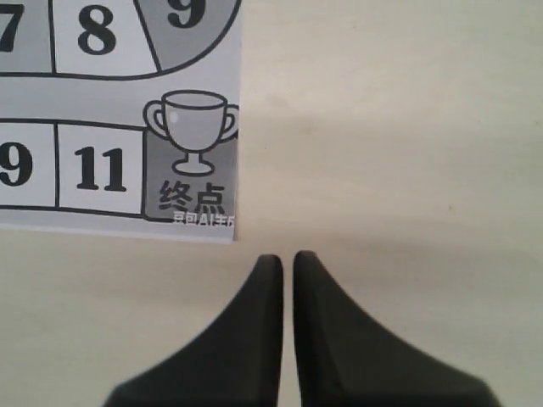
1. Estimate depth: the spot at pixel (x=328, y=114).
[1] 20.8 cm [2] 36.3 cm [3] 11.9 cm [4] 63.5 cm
1
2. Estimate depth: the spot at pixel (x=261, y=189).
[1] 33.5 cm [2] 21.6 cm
2
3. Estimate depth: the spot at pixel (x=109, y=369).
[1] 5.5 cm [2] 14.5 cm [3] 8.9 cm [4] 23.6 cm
4
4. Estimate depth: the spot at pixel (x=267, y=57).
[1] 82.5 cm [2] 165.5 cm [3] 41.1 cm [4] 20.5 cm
4
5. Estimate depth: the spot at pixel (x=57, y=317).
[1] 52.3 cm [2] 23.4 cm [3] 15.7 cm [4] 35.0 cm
2
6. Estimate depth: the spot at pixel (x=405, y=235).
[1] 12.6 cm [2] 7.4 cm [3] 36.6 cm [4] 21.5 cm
4
